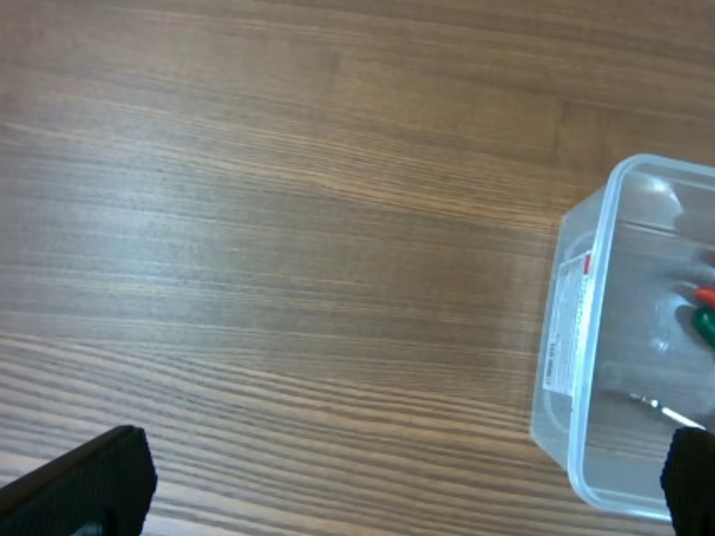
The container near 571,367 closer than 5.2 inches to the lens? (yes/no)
No

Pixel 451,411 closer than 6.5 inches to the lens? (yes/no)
No

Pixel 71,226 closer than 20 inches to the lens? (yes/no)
Yes

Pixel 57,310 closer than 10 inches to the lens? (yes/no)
No

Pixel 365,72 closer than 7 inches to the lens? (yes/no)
No

